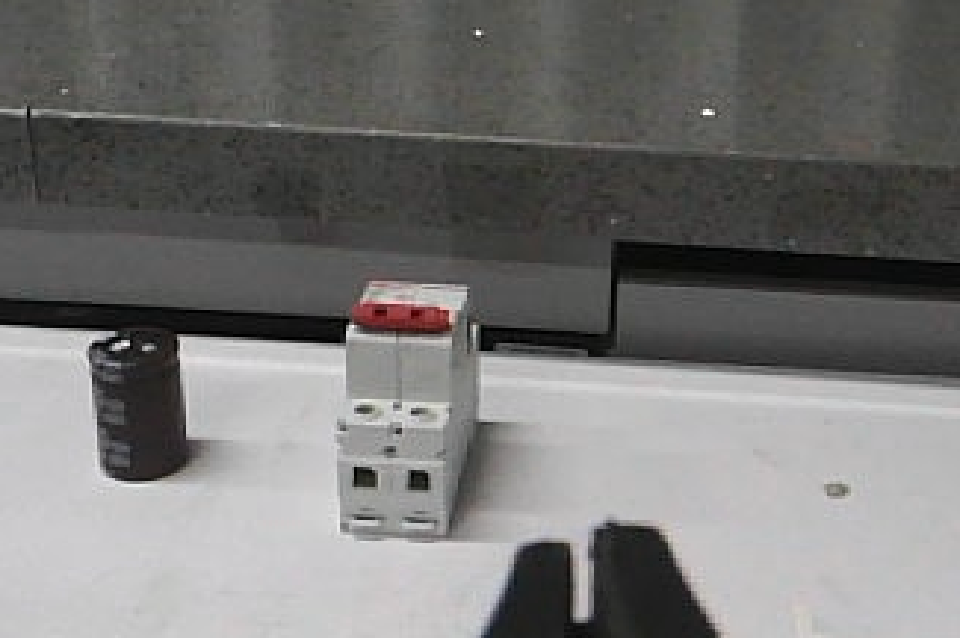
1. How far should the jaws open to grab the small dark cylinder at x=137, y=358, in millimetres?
about 28 millimetres
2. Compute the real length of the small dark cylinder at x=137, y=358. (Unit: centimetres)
about 5.2 centimetres
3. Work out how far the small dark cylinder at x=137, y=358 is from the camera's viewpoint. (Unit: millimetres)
about 488 millimetres
